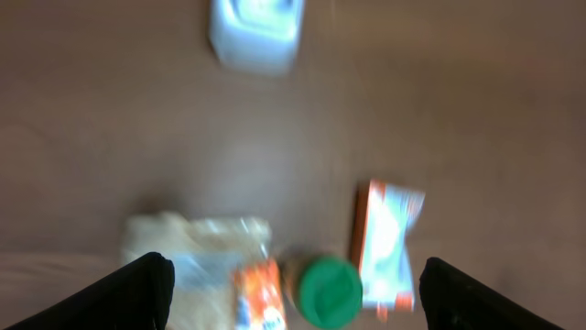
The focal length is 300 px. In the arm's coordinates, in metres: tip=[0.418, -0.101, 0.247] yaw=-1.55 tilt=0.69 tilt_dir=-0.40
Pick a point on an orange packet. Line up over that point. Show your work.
Orange packet: at (259, 303)
Where the gripper would land: (222, 231)
Error right in the picture ≈ 0.037 m
Error up in the picture ≈ -0.068 m
Picture right, in the arm's axes = (cos(yaw), sin(yaw)) = (cos(-1.55), sin(-1.55)) = (0.021, -1.000)
Picture up, in the arm's axes = (-sin(yaw), cos(yaw)) = (1.000, 0.021)
Move = error right * picture right + error up * picture up = 0.037 * (0.021, -1.000) + (-0.068) * (1.000, 0.021) = (-0.067, -0.038) m
Target = tip + move = (0.418, -0.101) + (-0.067, -0.038) = (0.351, -0.139) m
Length of the move = sqrt((-0.067)^2 + (-0.038)^2) = 0.077 m
Lined up before moving (within 0.02 m)? 0.077 >= 0.02, so no
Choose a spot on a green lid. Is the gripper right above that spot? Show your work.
Green lid: at (330, 284)
Where the gripper would land: (222, 231)
Error right in the picture ≈ 0.095 m
Error up in the picture ≈ -0.045 m
Picture right, in the arm's axes = (cos(yaw), sin(yaw)) = (cos(-1.55), sin(-1.55)) = (0.021, -1.000)
Picture up, in the arm's axes = (-sin(yaw), cos(yaw)) = (1.000, 0.021)
Move = error right * picture right + error up * picture up = 0.095 * (0.021, -1.000) + (-0.045) * (1.000, 0.021) = (-0.043, -0.096) m
Target = tip + move = (0.418, -0.101) + (-0.043, -0.096) = (0.375, -0.197) m
Length of the move = sqrt((-0.043)^2 + (-0.096)^2) = 0.105 m
Lined up (within 0.02 m)? 0.105 >= 0.02, so no
